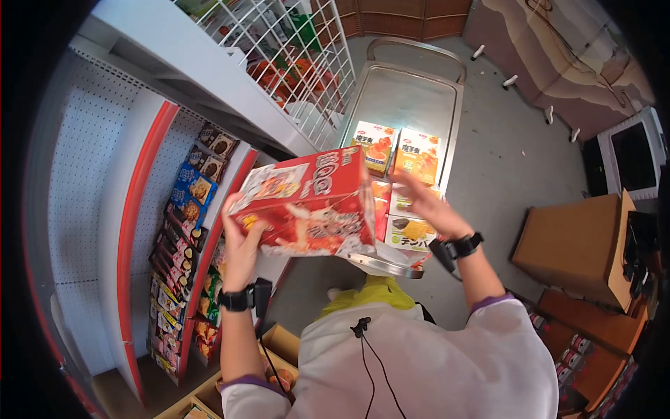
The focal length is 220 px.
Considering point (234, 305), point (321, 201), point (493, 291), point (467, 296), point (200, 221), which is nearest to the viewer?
point (321, 201)

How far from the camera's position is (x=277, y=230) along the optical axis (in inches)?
12.32

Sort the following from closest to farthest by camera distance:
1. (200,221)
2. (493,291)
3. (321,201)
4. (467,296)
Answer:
1. (321,201)
2. (493,291)
3. (467,296)
4. (200,221)

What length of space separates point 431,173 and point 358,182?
0.39 meters

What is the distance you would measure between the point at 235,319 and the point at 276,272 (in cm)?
119.1

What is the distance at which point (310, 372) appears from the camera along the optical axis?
298mm

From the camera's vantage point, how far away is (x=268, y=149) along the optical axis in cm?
141.1

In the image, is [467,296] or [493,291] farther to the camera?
[467,296]

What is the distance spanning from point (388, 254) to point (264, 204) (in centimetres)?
36.3

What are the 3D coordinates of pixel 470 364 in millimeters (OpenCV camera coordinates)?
(137, 170, 169)

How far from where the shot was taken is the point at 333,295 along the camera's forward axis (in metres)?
1.43

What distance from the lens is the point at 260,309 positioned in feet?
1.06

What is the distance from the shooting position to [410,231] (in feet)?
1.95

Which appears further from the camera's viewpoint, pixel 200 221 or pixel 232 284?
pixel 200 221

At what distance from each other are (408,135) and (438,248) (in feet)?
1.14

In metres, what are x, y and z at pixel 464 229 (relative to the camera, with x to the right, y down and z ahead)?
(0.201, 0.025, 0.338)

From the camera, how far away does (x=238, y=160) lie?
56.0cm

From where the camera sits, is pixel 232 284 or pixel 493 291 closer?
pixel 232 284

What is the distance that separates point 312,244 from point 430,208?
0.671ft

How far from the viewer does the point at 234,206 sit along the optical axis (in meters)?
0.30

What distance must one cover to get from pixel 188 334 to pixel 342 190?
1.00 meters

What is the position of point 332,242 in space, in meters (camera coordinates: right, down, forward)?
(-0.025, 0.040, 0.315)

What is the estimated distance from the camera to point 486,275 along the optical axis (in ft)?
1.06
